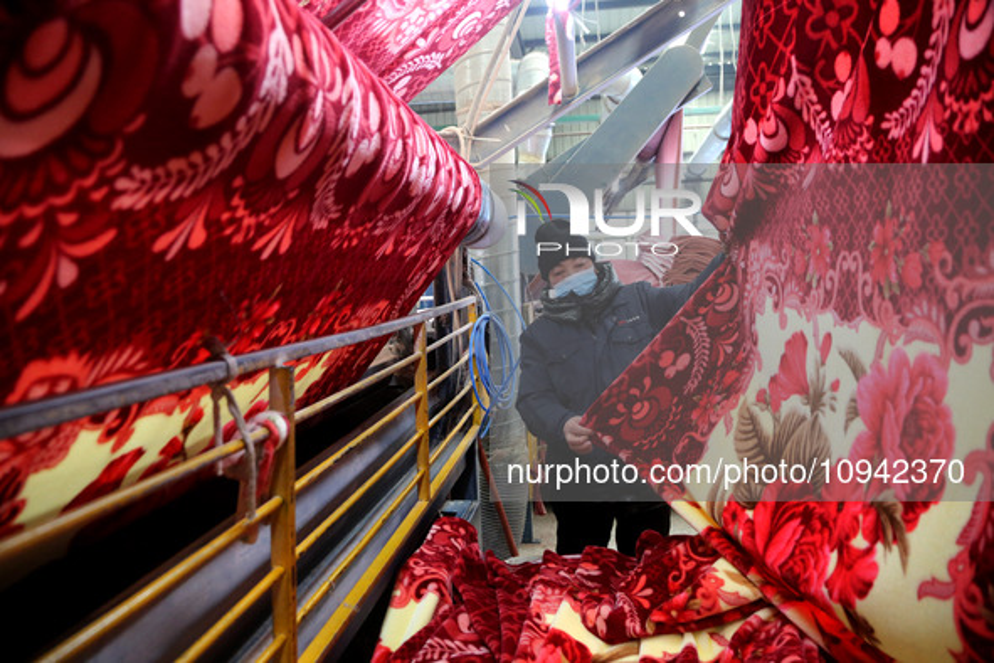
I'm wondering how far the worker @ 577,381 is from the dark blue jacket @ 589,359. Looks like 0.09 m.
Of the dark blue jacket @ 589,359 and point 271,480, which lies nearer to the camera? Point 271,480 is closest.
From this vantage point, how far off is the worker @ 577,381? Around 2.28 m.
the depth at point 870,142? Its depth is about 1.16 m.
